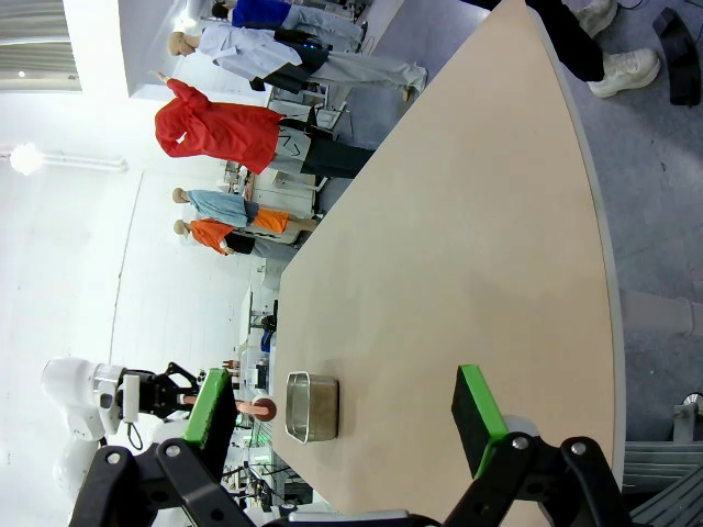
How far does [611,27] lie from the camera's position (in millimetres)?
1024

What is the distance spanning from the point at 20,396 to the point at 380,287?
5315 millimetres

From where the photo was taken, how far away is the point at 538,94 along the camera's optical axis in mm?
290

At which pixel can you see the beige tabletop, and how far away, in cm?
(473, 219), 37.0 cm

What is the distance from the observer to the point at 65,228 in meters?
4.186

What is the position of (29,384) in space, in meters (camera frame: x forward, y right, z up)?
(3.585, -3.985, -1.408)

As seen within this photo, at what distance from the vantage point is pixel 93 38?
278.0 centimetres

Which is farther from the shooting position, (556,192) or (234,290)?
(234,290)

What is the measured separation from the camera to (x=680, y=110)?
2.622 ft

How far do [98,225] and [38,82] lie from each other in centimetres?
217.7

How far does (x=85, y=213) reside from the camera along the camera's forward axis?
4.350 metres

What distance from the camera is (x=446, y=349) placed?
38.6 centimetres

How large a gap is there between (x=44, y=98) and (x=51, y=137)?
1.918ft

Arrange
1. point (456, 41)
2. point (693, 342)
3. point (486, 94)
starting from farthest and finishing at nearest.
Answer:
point (456, 41)
point (693, 342)
point (486, 94)

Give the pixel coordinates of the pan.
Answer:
(312, 406)

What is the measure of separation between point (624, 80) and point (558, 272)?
1173 millimetres

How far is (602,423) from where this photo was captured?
202mm

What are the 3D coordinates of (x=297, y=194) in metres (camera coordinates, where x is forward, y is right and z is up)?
(4.764, -0.681, 0.920)

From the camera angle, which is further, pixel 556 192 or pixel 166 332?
pixel 166 332
